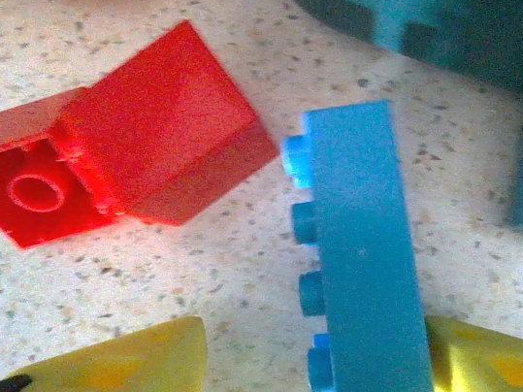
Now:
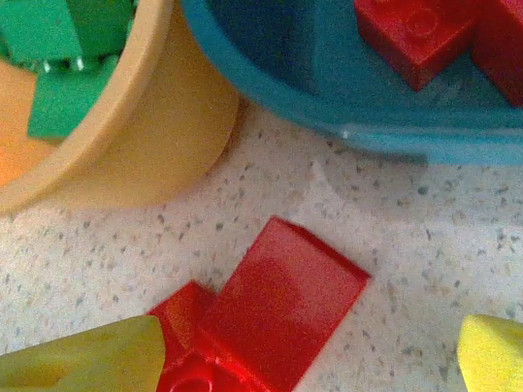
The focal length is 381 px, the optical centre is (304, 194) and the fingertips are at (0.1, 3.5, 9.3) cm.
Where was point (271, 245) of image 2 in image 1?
[170, 51]
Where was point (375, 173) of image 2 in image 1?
[322, 49]
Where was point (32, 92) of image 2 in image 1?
out of view
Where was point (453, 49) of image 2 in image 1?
out of view
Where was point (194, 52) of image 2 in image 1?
out of view
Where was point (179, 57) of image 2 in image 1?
out of view
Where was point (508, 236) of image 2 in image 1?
[429, 153]
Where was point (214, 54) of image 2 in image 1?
out of view
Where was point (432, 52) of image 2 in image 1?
out of view
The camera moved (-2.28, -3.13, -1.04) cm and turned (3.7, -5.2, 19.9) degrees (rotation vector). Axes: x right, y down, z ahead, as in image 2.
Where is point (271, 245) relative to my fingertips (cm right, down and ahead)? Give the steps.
Same point in image 1: (170, 51)
Lens distortion: small
With the camera's turn undone = (170, 51) rotated by (-3.7, 5.2, -19.9) degrees = (175, 127)
Disparity in y = 127 - 245 = -118 px
Pixels from centre = 127 - 194 = -67 px
Depth = (focal length * move down - pixels from centre * move ahead) / disparity = (381 * (-3.13) - (-67) * (-1.04)) / (-118) = (-1192.53 - 69.68) / (-118) = -1262.21 / (-118) = 10.7 cm
Right of the camera = (x - centre x) * depth / focal length = (271 - 304) * 10.7 / 381 = -0.9 cm
Down from the camera = (y - centre y) * depth / focal length = (245 - 194) * 10.7 / 381 = 1.4 cm
Offset = (right, down, depth) - fingertips = (-0.9, 1.4, 10.7) - (0.1, 3.5, 9.3) = (-1.0, -2.1, 1.4) cm
Between the fingers? no
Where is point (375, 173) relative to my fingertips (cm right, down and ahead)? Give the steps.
Same point in image 1: (322, 49)
Lens distortion: small
With the camera's turn undone = (322, 49) rotated by (-3.7, 5.2, -19.9) degrees = (310, 72)
Disparity in y = 72 - 173 = -101 px
Pixels from centre = 72 - 194 = -122 px
Depth = (focal length * move down - pixels from centre * move ahead) / disparity = (381 * (-3.13) - (-122) * (-1.04)) / (-101) = (-1192.53 - 126.88) / (-101) = -1319.41 / (-101) = 13.1 cm
Right of the camera = (x - centre x) * depth / focal length = (375 - 304) * 13.1 / 381 = 2.4 cm
Down from the camera = (y - centre y) * depth / focal length = (173 - 194) * 13.1 / 381 = -0.7 cm
Offset = (right, down, depth) - fingertips = (2.4, -0.7, 13.1) - (0.1, 3.5, 9.3) = (2.3, -4.2, 3.8) cm
Between the fingers? no
